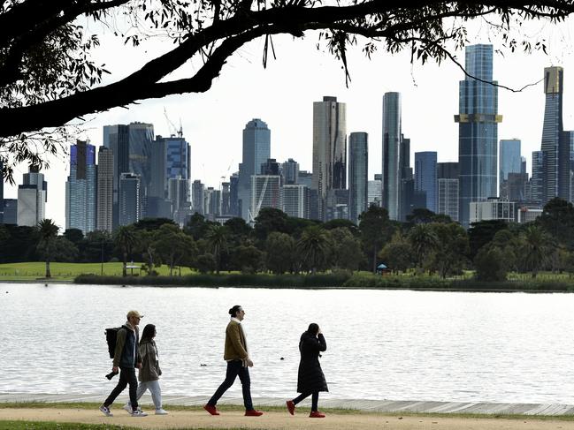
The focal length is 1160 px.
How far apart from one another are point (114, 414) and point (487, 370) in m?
33.7

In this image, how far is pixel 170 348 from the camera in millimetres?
68000

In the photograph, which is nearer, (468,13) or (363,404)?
(468,13)

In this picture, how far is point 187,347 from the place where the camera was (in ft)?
225

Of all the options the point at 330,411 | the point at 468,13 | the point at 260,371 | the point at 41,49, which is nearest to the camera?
the point at 468,13

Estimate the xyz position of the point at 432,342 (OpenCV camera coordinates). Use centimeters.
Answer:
(963, 840, 7631)

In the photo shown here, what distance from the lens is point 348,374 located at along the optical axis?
50219mm

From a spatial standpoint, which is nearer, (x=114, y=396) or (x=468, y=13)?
(x=468, y=13)

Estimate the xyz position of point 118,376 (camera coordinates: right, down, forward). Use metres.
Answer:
(-6.78, 6.50, 46.47)

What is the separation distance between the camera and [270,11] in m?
14.6

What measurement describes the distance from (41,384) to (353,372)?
15.1 meters

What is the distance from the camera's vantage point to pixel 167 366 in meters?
53.4

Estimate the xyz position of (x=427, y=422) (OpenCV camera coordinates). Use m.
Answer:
(2.67, 3.95, 22.00)

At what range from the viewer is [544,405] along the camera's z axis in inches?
1099

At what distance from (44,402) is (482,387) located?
22137mm

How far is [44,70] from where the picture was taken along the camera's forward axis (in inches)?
801

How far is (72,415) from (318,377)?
16.5 feet

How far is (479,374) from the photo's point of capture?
5172 cm

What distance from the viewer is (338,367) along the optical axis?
54.4 metres

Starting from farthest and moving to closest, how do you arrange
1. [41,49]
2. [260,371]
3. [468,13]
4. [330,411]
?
1. [260,371]
2. [330,411]
3. [41,49]
4. [468,13]

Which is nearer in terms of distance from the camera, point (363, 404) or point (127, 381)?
point (127, 381)

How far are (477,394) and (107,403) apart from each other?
2172cm

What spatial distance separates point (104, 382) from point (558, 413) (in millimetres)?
21832
